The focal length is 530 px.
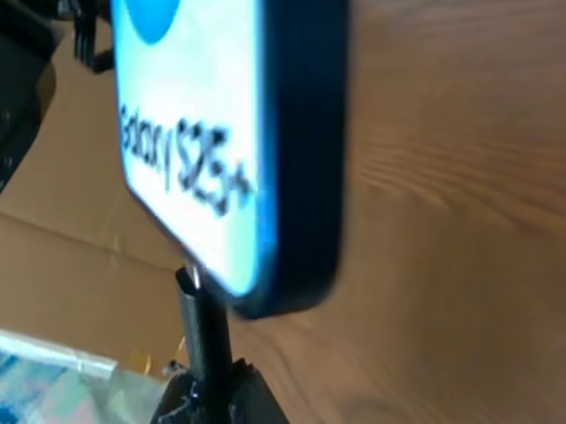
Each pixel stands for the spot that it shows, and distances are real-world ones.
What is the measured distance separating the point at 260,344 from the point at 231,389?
659 mm

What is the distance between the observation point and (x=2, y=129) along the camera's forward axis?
0.198m

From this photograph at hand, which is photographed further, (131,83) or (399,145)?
(399,145)

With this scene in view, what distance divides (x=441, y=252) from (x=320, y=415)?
21.5 cm

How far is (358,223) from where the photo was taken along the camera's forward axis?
2.081 feet

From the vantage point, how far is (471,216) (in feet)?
1.610

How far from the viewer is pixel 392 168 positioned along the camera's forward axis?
2.017 ft

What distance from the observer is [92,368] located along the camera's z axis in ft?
3.135

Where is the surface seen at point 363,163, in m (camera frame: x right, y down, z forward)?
(0.097, -0.060, 0.671)

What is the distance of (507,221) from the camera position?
17.94 inches

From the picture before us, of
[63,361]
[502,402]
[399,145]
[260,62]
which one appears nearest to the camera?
[260,62]

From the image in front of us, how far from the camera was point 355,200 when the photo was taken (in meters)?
0.655

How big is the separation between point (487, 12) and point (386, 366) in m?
0.374

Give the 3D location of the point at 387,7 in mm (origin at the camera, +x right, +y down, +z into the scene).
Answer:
(144, -288, 769)

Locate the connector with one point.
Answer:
(194, 278)

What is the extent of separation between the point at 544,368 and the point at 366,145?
357 mm

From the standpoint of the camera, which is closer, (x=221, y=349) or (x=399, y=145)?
(x=221, y=349)

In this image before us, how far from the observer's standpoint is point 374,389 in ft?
1.679
